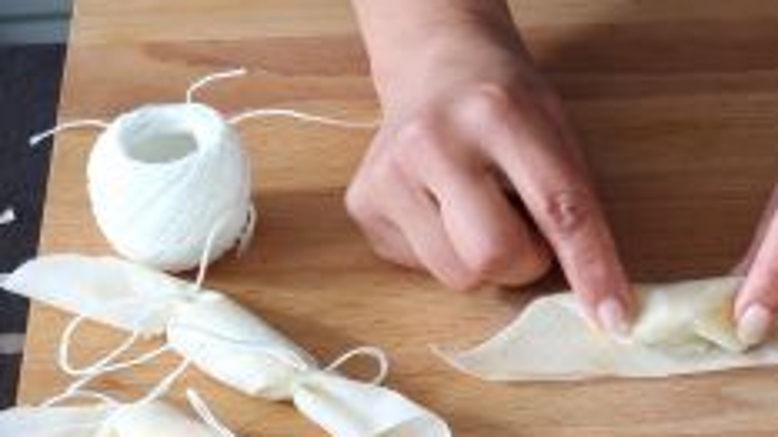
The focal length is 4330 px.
Query: What is the depth value of the ball of kitchen twine at (171, 185)?
Result: approximately 5.5 ft
Query: I'm about to grab the ball of kitchen twine at (171, 185). How wide is it?
Result: approximately 0.2 ft
